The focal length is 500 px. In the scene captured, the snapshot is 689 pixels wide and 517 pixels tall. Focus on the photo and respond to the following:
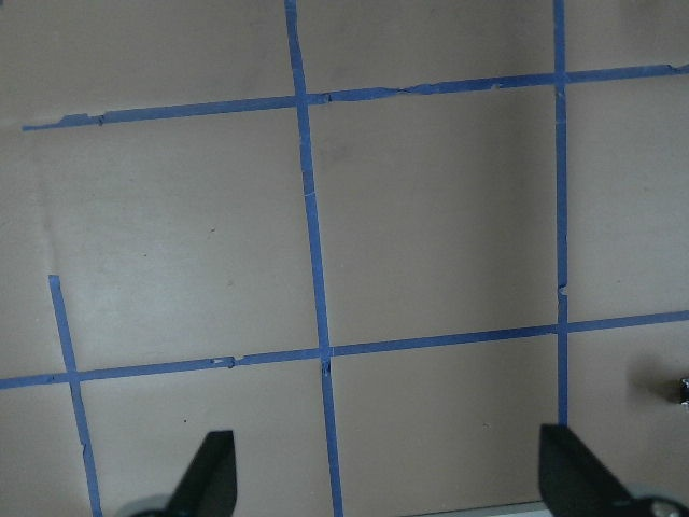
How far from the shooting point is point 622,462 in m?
0.54

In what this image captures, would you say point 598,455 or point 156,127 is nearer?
point 156,127

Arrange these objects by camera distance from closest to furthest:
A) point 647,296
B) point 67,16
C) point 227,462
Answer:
point 227,462
point 67,16
point 647,296

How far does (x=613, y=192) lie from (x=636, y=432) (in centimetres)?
25.8

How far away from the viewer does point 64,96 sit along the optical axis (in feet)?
1.44

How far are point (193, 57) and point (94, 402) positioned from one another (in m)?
0.34

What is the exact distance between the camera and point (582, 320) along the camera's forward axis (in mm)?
501

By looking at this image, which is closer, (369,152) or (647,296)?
(369,152)

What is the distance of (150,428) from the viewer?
49.9cm

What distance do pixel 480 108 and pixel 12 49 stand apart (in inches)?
16.32

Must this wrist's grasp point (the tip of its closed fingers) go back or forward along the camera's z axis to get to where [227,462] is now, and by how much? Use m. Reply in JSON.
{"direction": "back", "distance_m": 0.023}

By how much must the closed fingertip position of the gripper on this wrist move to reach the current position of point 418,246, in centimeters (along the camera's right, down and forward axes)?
(5.7, -7.1, 31.9)

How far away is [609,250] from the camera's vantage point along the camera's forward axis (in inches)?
19.25

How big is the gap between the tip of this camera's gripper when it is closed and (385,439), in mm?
379

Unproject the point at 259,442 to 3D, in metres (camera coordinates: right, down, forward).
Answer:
(-0.088, 0.186, 0.509)

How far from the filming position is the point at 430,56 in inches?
17.59

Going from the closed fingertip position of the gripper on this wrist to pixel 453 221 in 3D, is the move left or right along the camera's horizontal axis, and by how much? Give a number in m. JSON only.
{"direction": "right", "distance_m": 0.090}

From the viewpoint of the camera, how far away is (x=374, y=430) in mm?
513

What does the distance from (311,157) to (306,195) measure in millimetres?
35

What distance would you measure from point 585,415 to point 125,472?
0.48 metres

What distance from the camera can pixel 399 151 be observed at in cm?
46.2

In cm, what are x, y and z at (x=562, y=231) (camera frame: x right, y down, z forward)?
(20.9, -2.8, 48.3)

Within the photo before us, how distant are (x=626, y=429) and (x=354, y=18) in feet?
1.62

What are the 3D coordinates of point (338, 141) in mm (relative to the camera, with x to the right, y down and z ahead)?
(-7, -108, 457)

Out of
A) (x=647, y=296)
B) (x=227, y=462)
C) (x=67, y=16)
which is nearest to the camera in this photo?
(x=227, y=462)

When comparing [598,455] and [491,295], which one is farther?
[598,455]

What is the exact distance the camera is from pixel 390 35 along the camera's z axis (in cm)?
44.2
